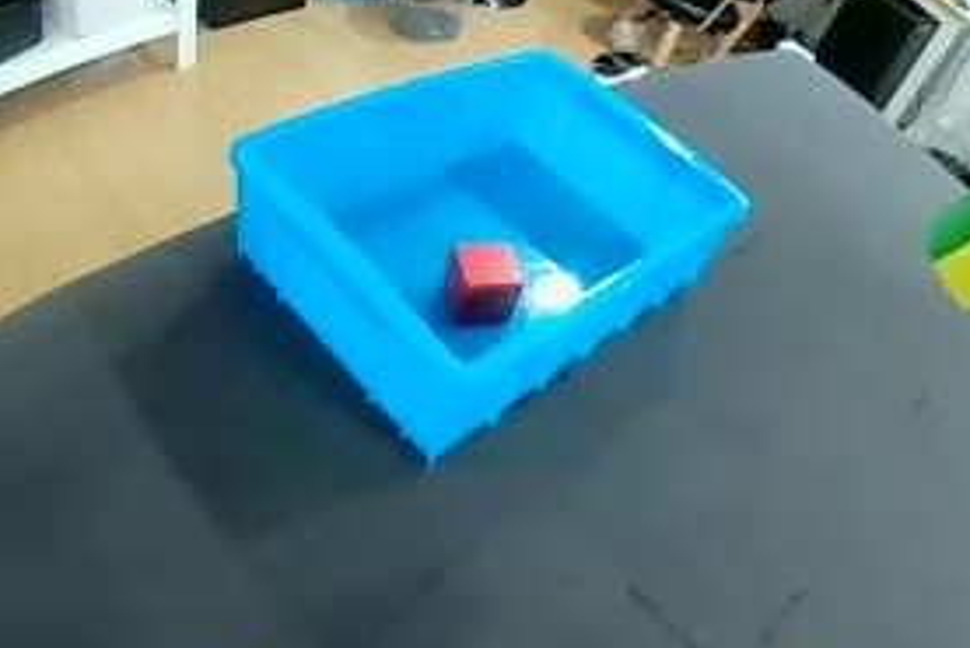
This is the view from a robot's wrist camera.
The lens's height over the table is 10.8 in.
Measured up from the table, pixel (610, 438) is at 0.0 in.
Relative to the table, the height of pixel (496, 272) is 1.3 in.
